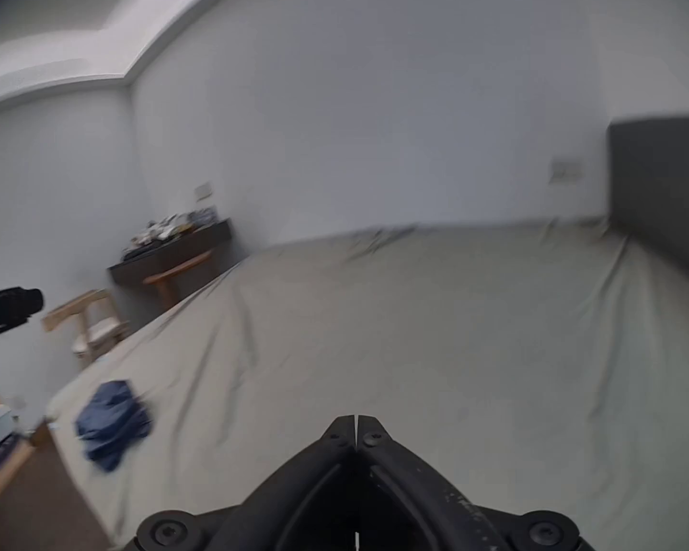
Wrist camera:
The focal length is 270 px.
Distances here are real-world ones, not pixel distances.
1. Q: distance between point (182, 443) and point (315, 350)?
approx. 12.5 in
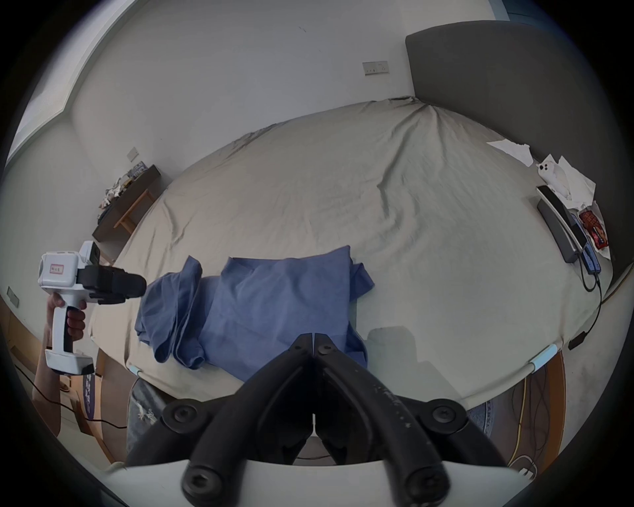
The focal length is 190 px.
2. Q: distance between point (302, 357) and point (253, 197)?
approx. 17.7 in
